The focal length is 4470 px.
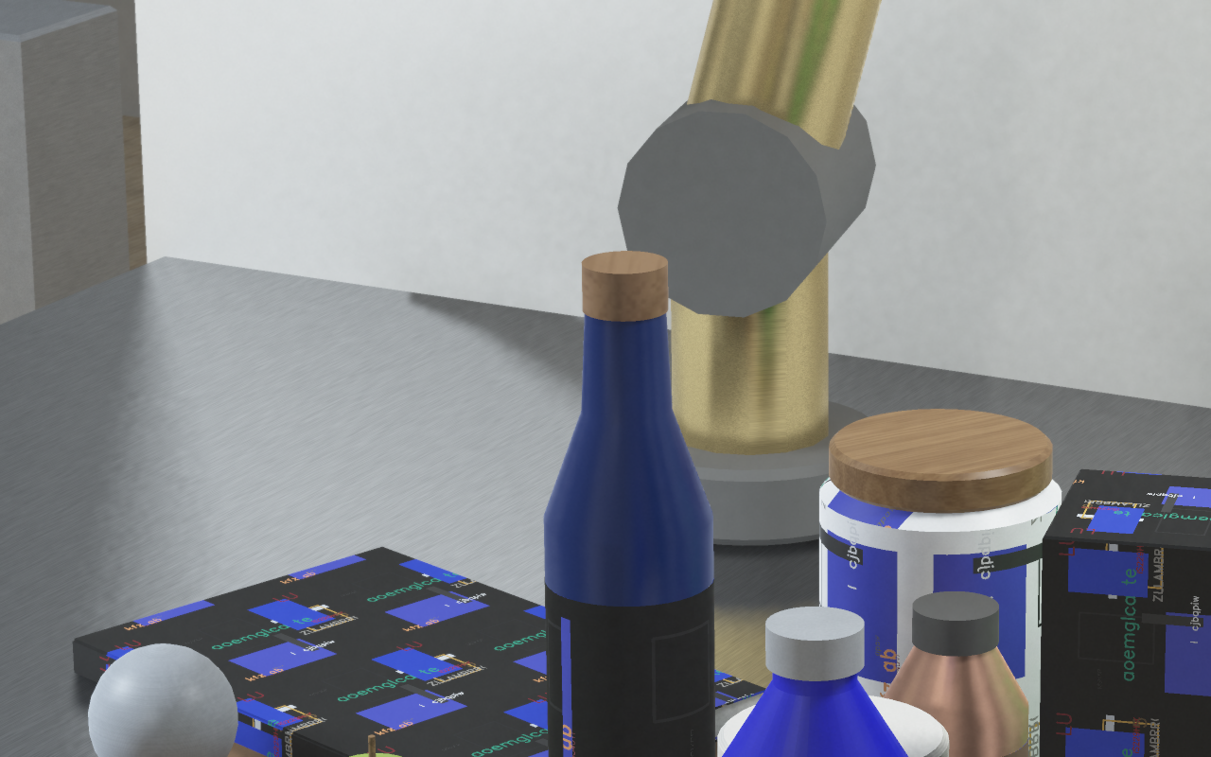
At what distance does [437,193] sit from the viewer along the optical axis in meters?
2.34

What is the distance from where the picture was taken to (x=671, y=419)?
1.56 metres

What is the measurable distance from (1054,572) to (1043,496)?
261mm

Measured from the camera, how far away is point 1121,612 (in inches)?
53.60

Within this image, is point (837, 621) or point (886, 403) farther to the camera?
point (886, 403)

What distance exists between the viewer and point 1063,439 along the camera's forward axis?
6.910 feet

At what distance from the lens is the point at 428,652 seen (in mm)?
1803

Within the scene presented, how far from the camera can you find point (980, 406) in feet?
7.08

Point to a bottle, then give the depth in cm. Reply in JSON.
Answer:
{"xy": [628, 541], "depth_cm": 155.0}

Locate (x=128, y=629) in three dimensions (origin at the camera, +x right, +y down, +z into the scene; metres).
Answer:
(-0.196, 0.103, 1.833)

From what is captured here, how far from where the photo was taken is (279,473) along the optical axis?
207.5cm

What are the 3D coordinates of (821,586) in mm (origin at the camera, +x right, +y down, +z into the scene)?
(80, 76, 1646)

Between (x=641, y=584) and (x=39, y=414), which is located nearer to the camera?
(x=641, y=584)

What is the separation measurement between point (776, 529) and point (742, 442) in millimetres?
43

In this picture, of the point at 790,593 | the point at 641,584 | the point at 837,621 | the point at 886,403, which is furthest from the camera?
the point at 886,403

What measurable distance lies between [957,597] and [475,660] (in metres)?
0.30

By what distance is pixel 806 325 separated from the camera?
197.0 centimetres

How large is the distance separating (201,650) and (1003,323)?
0.54 metres
